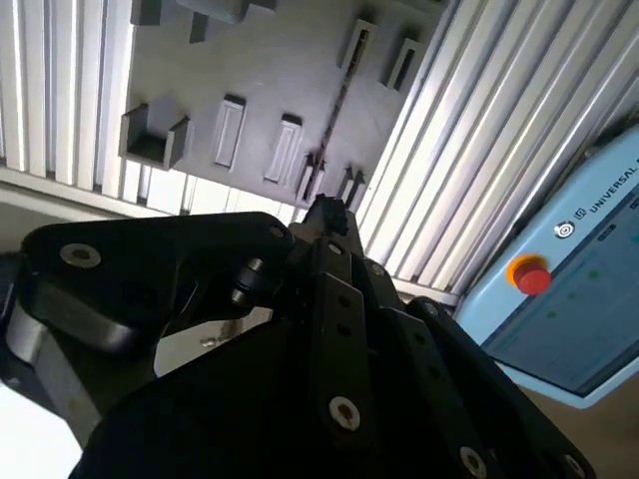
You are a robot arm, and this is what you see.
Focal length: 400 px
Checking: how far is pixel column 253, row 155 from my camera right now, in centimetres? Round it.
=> 33
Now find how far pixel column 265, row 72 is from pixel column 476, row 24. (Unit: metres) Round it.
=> 0.16
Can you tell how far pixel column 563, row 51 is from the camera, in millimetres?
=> 301
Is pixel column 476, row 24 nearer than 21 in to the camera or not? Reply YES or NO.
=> YES
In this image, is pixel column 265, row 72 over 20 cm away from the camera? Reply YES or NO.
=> YES
